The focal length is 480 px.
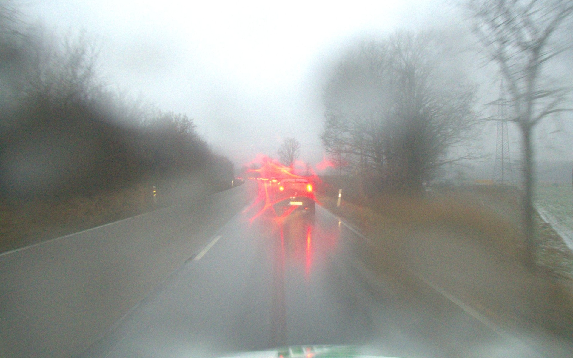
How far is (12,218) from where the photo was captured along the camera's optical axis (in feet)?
50.8

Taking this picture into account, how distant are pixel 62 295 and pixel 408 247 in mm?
7092

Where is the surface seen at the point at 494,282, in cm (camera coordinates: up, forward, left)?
(-151, 715, -301)

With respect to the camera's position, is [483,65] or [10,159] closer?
[483,65]

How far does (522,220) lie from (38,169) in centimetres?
1802

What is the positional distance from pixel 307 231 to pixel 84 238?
8966 millimetres

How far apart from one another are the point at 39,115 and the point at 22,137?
1185 millimetres

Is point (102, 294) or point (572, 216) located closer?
point (102, 294)

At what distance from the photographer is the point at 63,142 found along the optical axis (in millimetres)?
24585

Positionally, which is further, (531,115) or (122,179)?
(122,179)

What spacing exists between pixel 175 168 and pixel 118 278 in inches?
1487

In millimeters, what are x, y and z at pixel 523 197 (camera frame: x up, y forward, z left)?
(-494, 11436, -5500)

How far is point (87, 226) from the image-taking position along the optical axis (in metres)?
14.9

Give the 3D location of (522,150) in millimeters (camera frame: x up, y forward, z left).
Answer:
(586, 11488, -5518)

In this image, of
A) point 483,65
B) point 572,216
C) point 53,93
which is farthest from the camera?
point 53,93

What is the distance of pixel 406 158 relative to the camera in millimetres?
54245

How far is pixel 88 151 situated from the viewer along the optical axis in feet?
93.7

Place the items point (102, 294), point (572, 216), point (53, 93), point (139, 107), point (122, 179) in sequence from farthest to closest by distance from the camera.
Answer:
1. point (139, 107)
2. point (122, 179)
3. point (53, 93)
4. point (572, 216)
5. point (102, 294)

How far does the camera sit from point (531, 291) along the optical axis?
641 centimetres

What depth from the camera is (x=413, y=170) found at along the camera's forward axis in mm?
56666

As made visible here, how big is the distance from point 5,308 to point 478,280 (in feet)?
20.8

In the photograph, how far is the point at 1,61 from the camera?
55.3 feet

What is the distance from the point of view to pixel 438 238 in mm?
11296
